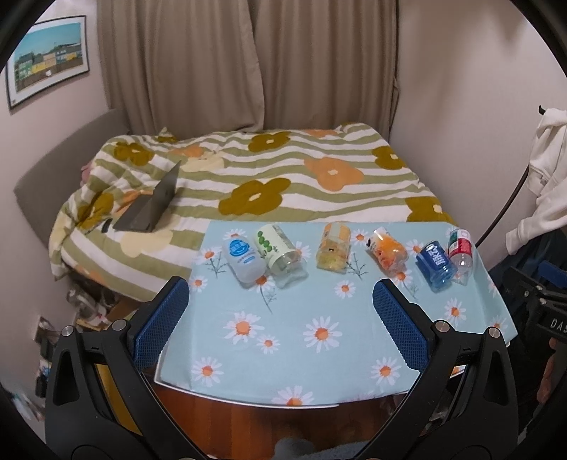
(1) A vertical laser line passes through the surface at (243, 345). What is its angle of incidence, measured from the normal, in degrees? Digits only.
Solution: 0
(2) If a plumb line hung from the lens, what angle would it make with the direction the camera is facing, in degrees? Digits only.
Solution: 45
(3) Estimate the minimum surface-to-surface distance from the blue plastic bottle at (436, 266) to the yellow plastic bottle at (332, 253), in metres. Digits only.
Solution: 0.152
